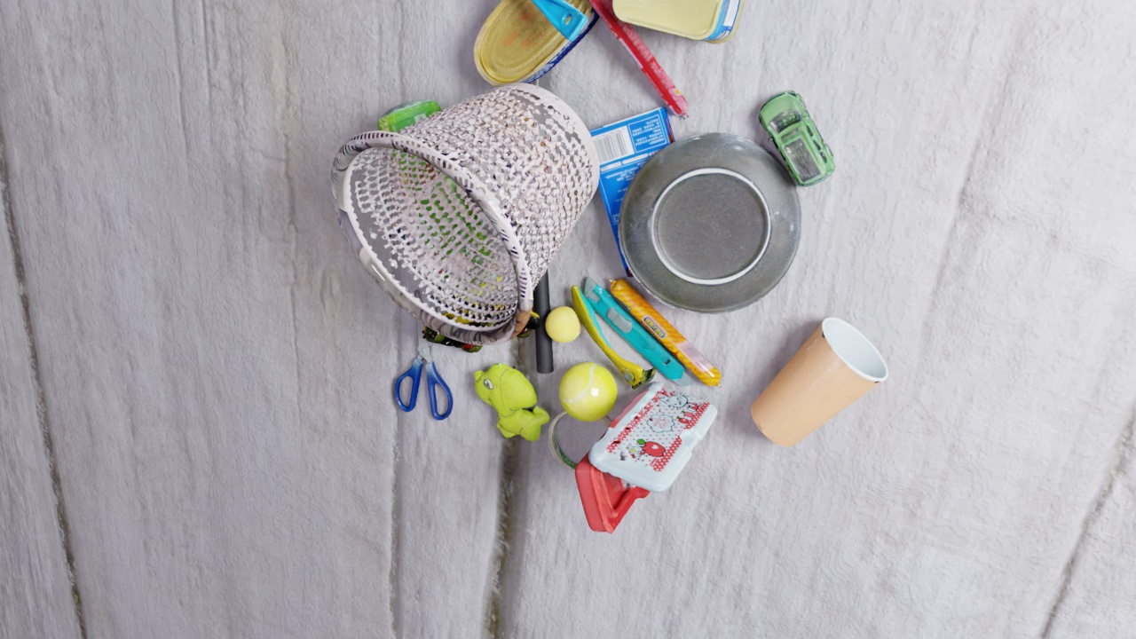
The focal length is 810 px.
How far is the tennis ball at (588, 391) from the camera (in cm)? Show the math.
Edge pixels: (588, 362), (588, 422)
Real span across the line of sight ≈ 6.7 cm
Apparent span = 422 - 362 = 60 px
Depth = focal length × real span / apparent span = 810 × 6.7 / 60 = 90.5 cm
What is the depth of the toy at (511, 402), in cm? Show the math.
Edge pixels: (490, 366), (536, 440)
Real span across the line of sight ≈ 10.4 cm
Apparent span = √((536 - 490)² + (440 - 366)²) = 87 px
Depth = focal length × real span / apparent span = 810 × 10.4 / 87 = 96.8 cm
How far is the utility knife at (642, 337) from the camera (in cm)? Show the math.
Edge pixels: (581, 282), (686, 385)
Real span across the line of sight ≈ 16.0 cm
Apparent span = √((686 - 581)² + (385 - 282)²) = 147 px
Depth = focal length × real span / apparent span = 810 × 16.0 / 147 = 88.2 cm
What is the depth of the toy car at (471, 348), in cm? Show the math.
Edge pixels: (422, 338), (541, 321)
Real span across the line of sight ≈ 13.7 cm
Apparent span = √((541 - 422)² + (338 - 321)²) = 120 px
Depth = focal length × real span / apparent span = 810 × 13.7 / 120 = 92.5 cm
